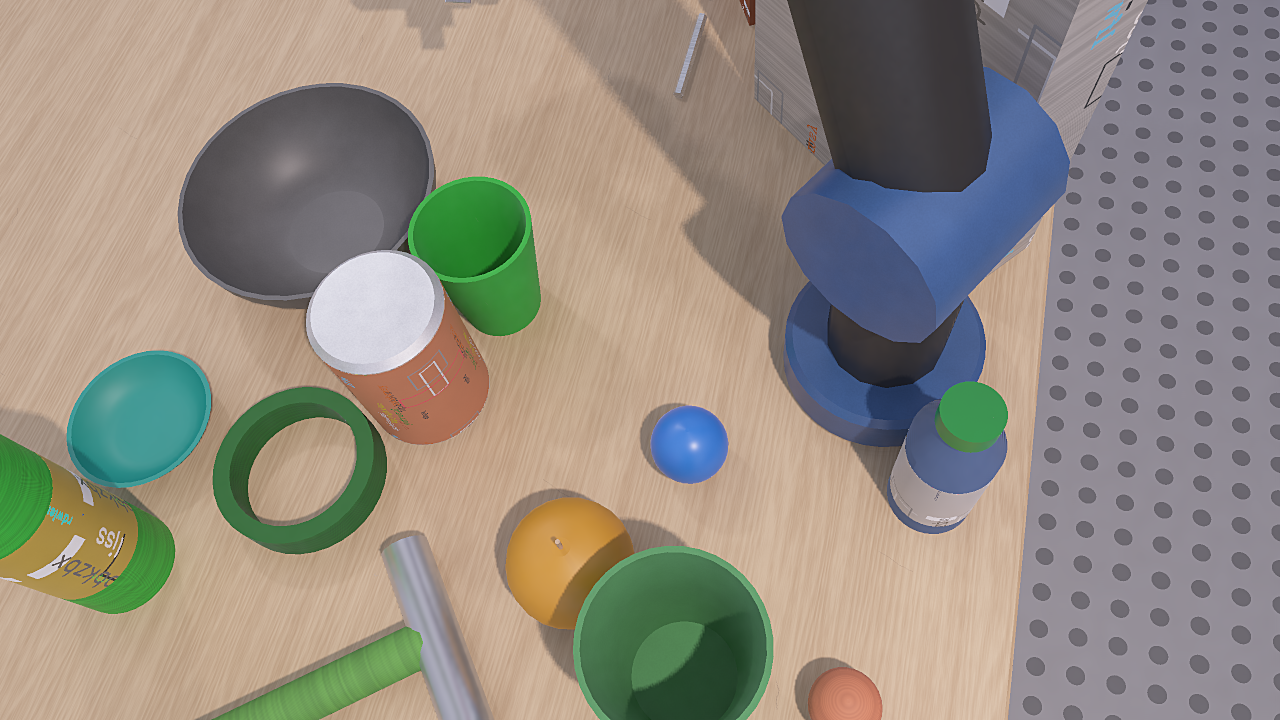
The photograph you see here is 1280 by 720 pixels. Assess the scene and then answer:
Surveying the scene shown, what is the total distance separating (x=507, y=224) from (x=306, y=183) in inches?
6.97

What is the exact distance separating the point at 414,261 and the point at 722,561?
22.5 cm

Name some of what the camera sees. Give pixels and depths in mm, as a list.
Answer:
- cup [673, 639]: 529 mm

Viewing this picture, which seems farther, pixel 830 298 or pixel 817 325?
pixel 817 325

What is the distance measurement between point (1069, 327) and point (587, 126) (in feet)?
3.848

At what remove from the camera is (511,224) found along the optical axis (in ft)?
1.955

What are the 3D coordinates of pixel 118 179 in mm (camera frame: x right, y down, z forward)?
(-375, -130, 709)

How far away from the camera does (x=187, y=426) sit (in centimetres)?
61.3

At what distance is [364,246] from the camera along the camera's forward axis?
65.9cm

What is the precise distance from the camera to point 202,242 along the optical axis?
628mm

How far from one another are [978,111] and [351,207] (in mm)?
438

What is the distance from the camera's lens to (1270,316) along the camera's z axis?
1.573 metres

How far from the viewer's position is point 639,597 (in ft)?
1.600

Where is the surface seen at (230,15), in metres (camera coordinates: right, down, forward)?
(-0.320, -0.269, 0.770)

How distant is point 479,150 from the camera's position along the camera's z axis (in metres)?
0.689

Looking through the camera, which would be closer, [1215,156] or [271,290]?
[271,290]

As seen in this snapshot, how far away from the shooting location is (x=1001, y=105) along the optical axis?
0.412m

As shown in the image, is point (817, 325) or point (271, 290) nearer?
point (817, 325)
